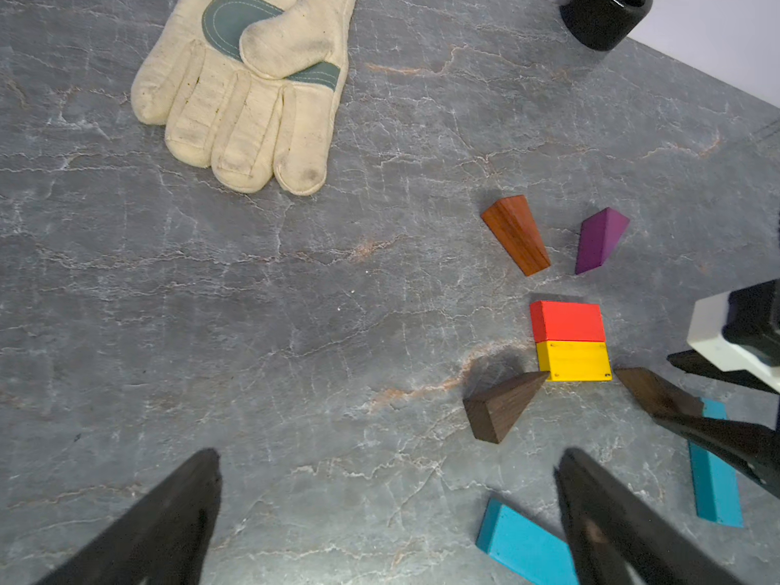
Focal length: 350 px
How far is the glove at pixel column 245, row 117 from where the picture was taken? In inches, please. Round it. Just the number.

10

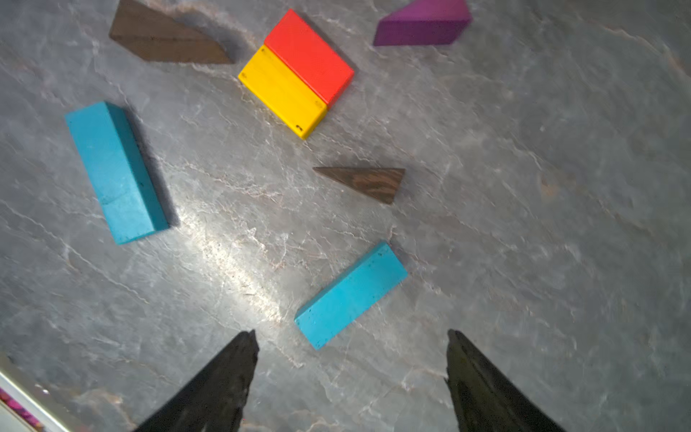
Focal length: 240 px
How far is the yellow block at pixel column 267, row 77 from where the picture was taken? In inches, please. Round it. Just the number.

7

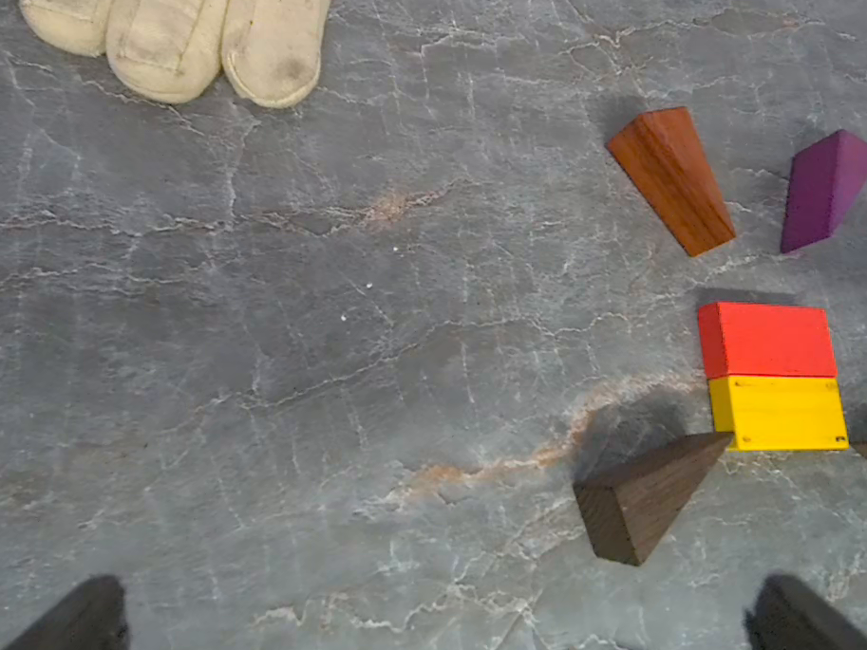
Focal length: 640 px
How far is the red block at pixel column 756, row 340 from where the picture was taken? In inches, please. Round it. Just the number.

11

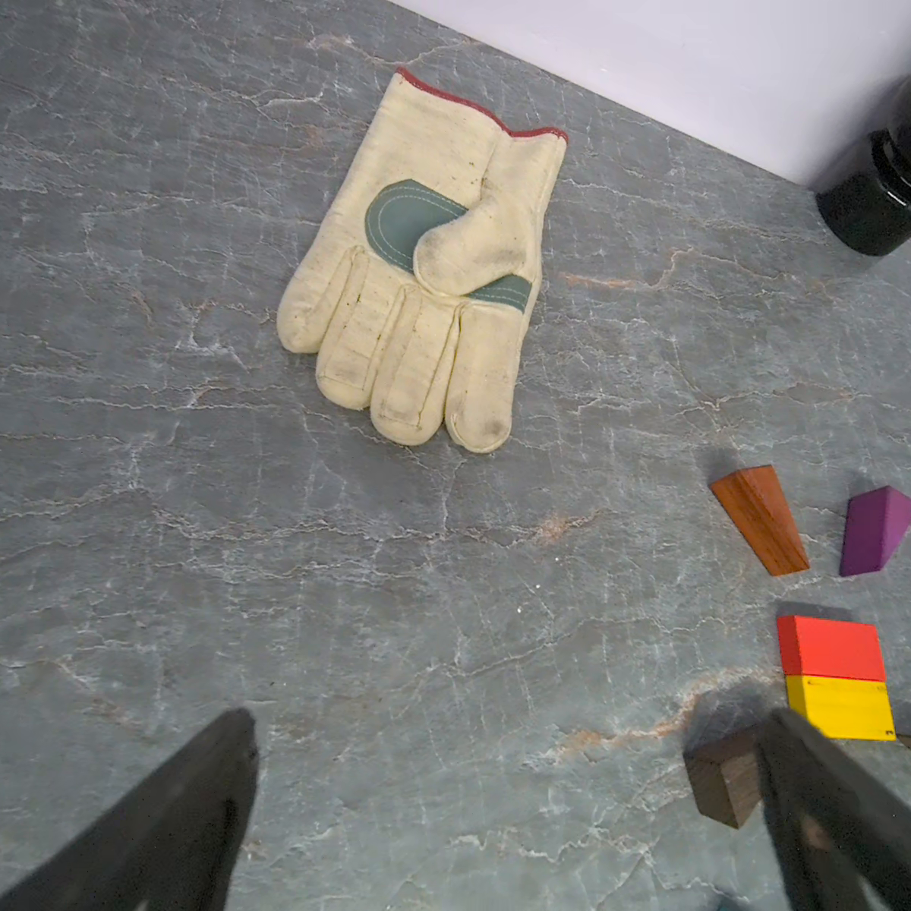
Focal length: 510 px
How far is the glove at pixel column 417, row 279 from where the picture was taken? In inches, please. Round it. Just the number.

12

